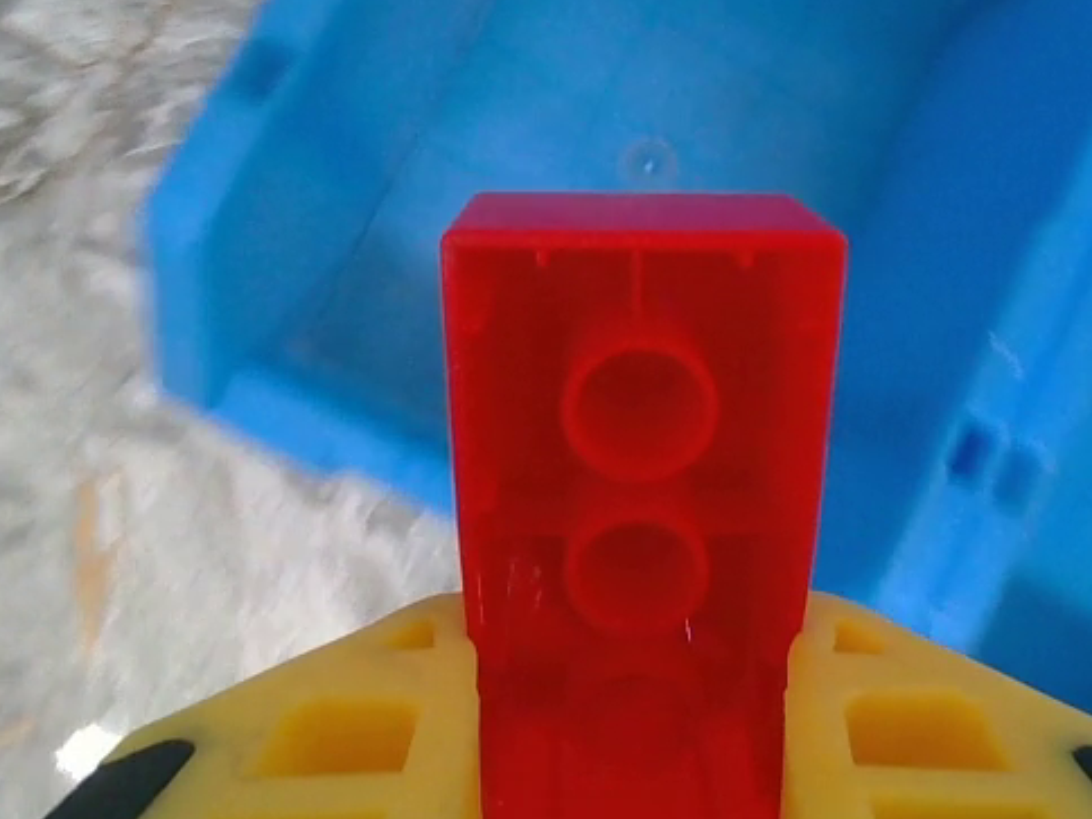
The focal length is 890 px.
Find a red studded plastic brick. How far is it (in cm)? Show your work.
Location: (641, 341)
Endpoints: (461, 526), (815, 526)
Size in pixels = 815 - 461 = 354 px
Real size: about 3.0 cm
Depth = focal length * real size / size in pixels = 890 * 3.0 / 354 = 7.5 cm
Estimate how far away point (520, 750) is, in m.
0.063
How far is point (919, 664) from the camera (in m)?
0.075
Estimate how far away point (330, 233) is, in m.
0.221
